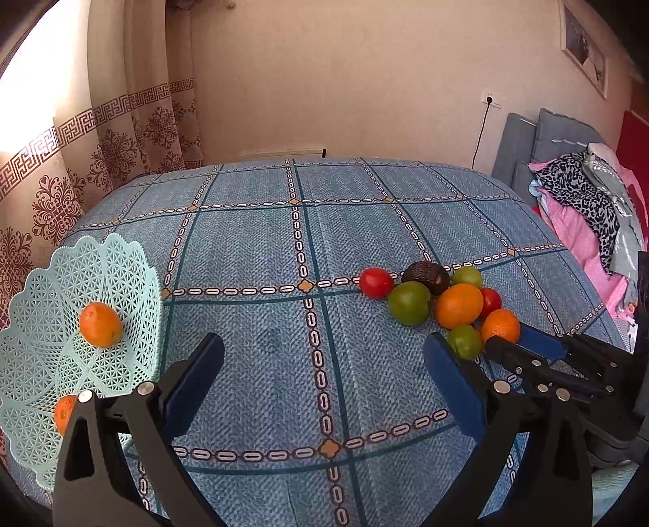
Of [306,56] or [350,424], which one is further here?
[306,56]

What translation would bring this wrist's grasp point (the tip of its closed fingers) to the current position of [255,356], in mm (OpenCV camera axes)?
(-46, 29, 34)

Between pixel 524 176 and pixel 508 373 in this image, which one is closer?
pixel 508 373

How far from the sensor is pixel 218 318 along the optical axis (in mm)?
181

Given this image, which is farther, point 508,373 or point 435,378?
point 508,373

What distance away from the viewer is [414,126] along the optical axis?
3.494 ft

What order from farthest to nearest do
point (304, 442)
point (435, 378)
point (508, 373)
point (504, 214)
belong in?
point (504, 214) → point (508, 373) → point (304, 442) → point (435, 378)

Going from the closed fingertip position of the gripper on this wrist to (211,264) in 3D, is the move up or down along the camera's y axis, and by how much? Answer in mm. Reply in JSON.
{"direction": "up", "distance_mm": 37}

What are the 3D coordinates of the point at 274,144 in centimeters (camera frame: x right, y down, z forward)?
(-22.0, -57.1, 106.7)

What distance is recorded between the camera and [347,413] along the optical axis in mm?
140

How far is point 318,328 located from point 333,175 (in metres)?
0.261

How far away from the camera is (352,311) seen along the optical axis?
0.197m

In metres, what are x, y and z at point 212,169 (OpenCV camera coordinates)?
(-0.191, -0.168, 0.384)

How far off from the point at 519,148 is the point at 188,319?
5.645 feet

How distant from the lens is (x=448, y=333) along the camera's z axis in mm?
184

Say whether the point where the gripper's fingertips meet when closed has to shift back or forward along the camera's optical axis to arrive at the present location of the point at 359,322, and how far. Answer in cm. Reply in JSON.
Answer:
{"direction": "forward", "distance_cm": 6.1}

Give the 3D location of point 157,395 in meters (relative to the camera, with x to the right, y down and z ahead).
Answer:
(-0.054, 0.043, 0.061)

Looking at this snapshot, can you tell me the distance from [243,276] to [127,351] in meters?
0.124

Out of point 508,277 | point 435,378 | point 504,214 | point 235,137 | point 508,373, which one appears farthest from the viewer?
point 235,137

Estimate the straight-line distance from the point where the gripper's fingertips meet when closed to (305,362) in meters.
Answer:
0.049

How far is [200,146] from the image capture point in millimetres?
987

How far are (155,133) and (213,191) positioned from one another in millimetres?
537

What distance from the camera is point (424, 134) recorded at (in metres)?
1.097

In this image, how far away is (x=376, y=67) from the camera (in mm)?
840

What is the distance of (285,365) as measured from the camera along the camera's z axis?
0.534ft

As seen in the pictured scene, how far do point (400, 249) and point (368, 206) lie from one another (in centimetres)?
8.3

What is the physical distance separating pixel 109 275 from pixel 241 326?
136 mm
